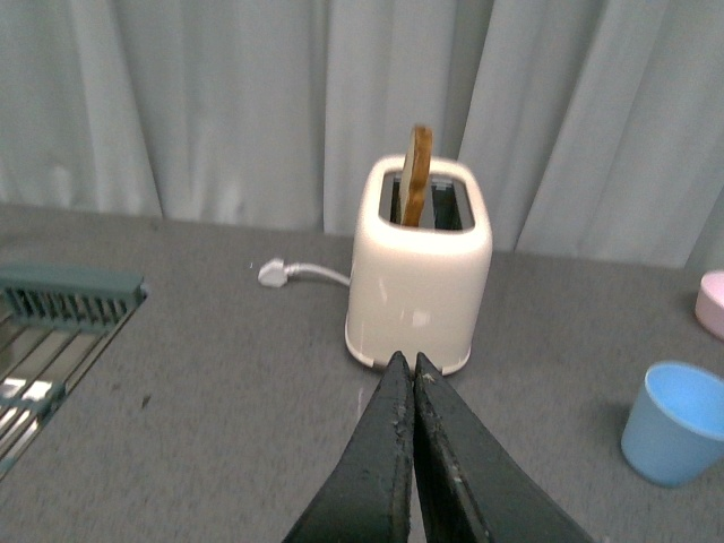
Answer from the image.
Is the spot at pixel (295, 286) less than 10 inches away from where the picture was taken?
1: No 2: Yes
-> 1
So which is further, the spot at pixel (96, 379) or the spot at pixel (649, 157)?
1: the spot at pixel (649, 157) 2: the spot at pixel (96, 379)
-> 1
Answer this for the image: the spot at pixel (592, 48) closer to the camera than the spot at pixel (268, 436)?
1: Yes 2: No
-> 2
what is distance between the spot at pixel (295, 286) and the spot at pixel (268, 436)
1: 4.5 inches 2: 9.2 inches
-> 2
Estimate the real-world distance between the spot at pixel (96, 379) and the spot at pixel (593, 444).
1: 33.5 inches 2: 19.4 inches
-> 2
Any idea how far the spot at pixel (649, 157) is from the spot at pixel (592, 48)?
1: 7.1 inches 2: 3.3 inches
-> 1
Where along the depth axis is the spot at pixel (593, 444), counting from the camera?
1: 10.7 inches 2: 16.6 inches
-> 2
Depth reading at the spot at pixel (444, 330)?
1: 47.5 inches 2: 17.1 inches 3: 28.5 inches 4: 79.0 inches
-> 2
